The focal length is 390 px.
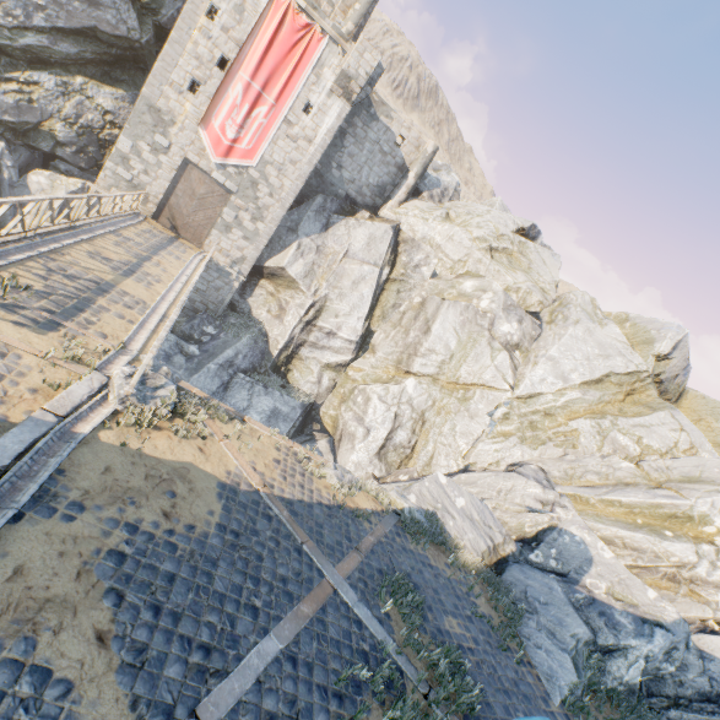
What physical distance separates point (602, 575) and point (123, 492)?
44.5ft

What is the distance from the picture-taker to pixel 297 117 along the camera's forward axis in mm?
22510

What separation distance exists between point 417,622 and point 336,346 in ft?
61.3

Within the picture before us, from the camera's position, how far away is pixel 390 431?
2104 cm

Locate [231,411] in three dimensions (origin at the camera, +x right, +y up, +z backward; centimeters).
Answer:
(-327, -132, -998)

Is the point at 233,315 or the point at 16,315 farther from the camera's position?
the point at 233,315

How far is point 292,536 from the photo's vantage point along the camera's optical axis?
24.7ft

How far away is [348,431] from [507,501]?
30.5ft

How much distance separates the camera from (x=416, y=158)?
27.7m

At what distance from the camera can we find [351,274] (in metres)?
25.9

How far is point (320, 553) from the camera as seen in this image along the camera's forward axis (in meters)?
7.54

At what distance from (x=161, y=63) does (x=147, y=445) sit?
21912 millimetres

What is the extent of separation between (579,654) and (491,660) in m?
3.33

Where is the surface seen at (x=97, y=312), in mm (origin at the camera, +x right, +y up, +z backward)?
(-6644, 1205, -9996)

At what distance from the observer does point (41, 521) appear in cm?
494

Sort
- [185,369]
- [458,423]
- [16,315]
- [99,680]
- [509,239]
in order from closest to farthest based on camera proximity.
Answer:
[99,680]
[16,315]
[458,423]
[185,369]
[509,239]

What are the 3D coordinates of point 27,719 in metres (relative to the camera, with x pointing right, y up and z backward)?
(-2.93, -3.18, -3.45)

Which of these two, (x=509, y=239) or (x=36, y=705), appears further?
(x=509, y=239)

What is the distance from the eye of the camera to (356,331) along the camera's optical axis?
82.4 feet

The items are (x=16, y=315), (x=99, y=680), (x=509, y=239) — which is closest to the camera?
(x=99, y=680)

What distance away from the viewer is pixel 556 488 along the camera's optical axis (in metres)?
15.8

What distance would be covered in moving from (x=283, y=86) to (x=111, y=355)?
19.8 m

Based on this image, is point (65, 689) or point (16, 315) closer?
point (65, 689)
